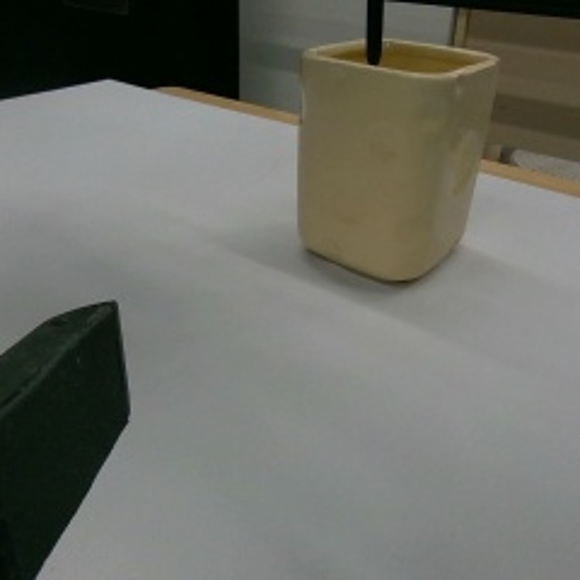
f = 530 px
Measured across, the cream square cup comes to nine centimetres.
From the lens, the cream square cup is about twenty-four centimetres away.
